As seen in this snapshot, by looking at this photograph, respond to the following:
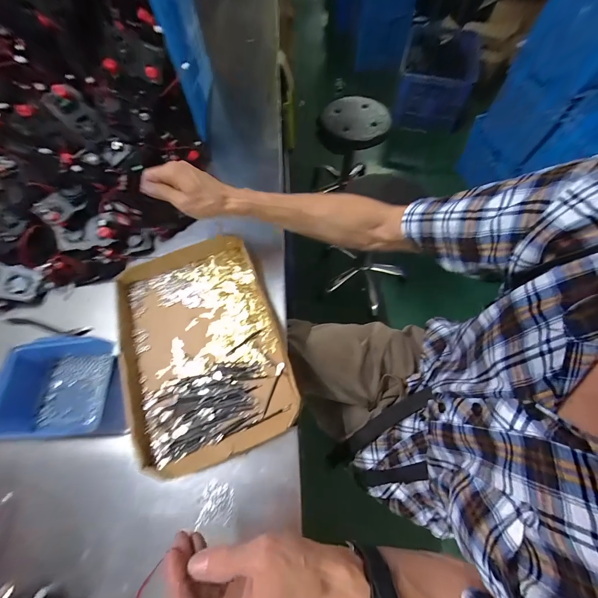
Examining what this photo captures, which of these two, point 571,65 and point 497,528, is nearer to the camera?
point 497,528

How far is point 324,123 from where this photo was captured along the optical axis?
1.173 metres

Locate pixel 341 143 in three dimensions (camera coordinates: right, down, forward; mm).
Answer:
(182, -660, 1124)

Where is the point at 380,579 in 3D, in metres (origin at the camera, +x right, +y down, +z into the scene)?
(0.076, 0.263, 0.248)

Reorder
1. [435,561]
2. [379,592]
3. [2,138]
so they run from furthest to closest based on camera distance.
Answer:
1. [2,138]
2. [435,561]
3. [379,592]

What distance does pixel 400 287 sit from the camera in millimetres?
1257

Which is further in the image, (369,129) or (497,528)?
(369,129)

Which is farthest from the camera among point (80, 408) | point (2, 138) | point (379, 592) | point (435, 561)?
point (2, 138)

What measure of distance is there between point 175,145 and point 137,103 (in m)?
0.085

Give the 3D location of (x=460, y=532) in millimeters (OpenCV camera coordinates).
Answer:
(151, 218, 247)

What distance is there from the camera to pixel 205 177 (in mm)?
380

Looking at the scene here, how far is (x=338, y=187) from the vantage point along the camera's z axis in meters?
1.449

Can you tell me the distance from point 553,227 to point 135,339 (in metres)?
0.535

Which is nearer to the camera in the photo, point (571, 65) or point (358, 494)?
point (358, 494)

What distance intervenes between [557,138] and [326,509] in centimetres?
146.1

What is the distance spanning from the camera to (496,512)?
21.5 cm

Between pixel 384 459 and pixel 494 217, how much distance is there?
416mm

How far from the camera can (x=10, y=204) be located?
17.98 inches

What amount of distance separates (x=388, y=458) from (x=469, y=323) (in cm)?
28.5

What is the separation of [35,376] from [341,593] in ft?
1.609

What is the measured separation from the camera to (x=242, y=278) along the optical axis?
466mm

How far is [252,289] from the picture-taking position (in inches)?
18.05

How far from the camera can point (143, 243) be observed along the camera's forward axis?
19.91 inches
